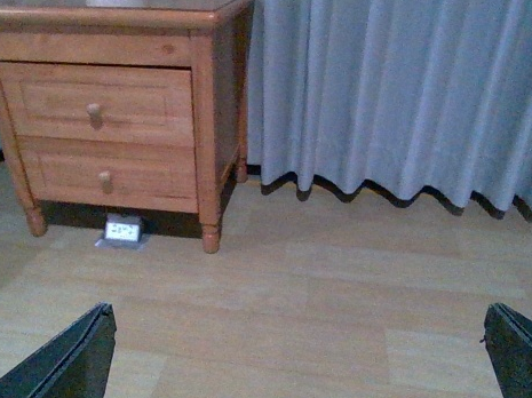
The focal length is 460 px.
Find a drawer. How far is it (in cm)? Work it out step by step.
Location: (57, 101)
Opposite edges: (7, 100), (191, 108)
Size in the image = √((191 − 7)² + (108 − 100)²) = 184 px
True size ≈ 36.7 cm
Distance = focal length × true size / size in the image = 460 × 36.7 / 184 = 91.8 cm
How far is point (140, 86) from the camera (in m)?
0.828
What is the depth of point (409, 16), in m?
0.963
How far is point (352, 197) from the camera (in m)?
1.272
